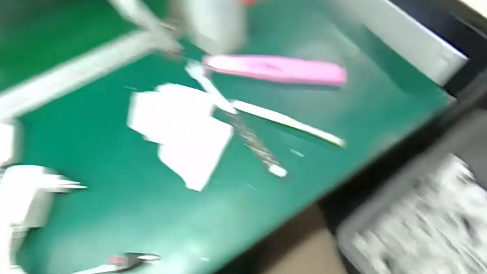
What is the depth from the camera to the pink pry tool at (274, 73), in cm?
39.5
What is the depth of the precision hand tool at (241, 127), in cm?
36.0
